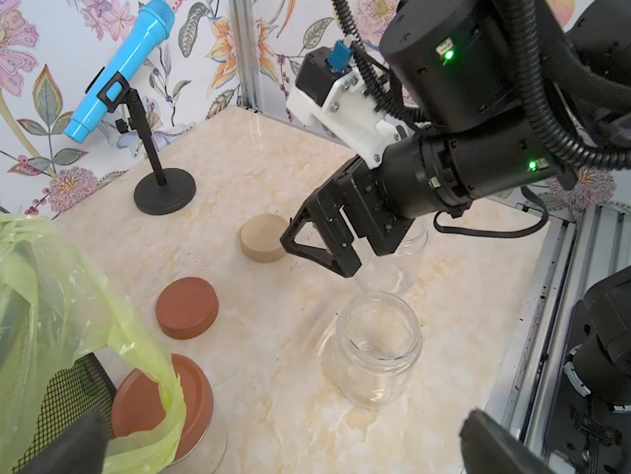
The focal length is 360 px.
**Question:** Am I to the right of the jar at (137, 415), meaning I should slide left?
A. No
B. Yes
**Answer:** B

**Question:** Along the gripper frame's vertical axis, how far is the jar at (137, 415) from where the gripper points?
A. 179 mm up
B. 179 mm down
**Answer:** B

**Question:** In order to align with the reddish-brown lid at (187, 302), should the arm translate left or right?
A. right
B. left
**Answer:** B

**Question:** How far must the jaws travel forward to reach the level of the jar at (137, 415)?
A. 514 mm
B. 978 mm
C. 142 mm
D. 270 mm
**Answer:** C

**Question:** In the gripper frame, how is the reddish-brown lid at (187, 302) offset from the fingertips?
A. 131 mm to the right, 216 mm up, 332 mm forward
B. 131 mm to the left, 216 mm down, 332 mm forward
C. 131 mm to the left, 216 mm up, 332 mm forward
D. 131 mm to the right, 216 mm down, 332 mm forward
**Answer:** B

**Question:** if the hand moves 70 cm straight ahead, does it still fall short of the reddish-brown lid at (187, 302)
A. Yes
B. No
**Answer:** B

